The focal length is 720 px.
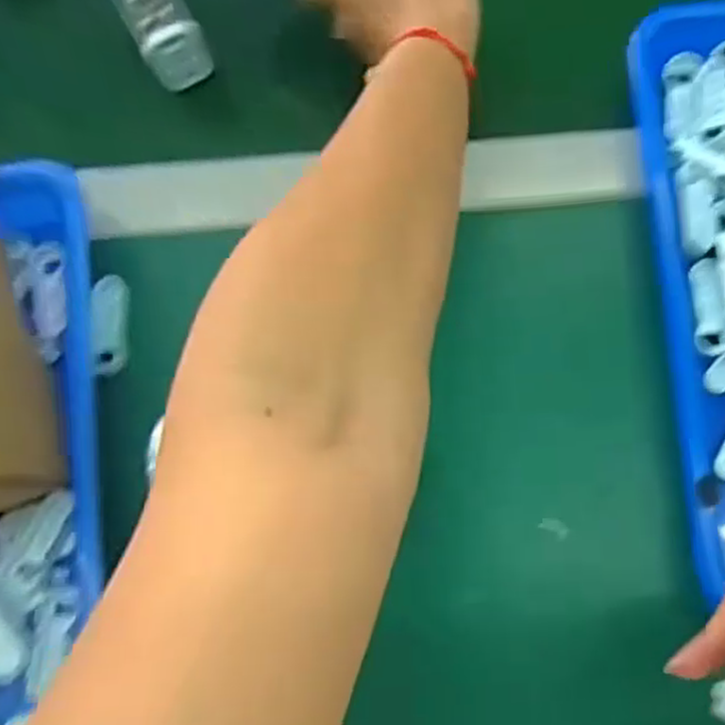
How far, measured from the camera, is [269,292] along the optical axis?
0.723 ft

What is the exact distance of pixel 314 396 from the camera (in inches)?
8.21

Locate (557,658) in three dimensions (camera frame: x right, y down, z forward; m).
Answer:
(0.104, 0.160, 0.363)

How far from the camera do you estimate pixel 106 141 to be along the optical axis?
681mm

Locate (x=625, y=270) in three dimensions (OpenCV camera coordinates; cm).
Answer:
(15.0, -5.3, 39.7)

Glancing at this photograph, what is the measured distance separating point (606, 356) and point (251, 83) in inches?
13.12

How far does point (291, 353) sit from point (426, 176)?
0.347 feet

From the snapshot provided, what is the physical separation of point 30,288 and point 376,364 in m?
0.263

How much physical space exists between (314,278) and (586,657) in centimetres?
26.4

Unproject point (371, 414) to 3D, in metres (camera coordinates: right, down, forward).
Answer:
(0.004, 0.016, 0.216)

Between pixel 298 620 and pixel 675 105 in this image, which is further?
pixel 675 105

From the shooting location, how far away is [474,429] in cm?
39.4

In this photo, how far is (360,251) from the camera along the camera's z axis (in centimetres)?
23.9

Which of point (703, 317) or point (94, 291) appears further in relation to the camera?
point (94, 291)

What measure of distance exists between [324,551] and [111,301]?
0.263 metres

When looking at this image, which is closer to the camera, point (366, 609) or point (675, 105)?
point (366, 609)

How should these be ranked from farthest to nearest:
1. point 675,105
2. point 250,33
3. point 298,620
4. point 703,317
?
point 250,33 → point 675,105 → point 703,317 → point 298,620

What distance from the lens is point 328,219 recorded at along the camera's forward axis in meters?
0.237

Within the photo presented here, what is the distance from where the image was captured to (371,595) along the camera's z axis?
0.196 meters

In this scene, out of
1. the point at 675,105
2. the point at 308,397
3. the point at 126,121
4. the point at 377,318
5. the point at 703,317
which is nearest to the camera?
the point at 308,397

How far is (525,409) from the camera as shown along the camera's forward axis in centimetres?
39.7

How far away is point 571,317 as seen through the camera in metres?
0.401

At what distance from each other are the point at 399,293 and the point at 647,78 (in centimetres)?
22.8
